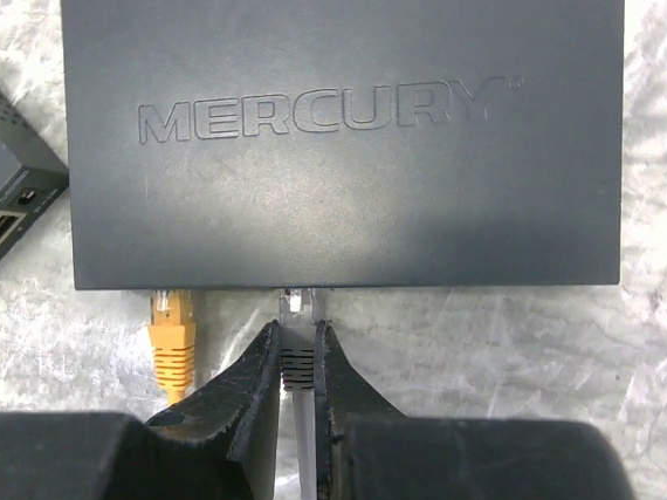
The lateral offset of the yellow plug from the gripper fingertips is 4.0 cm to the left.
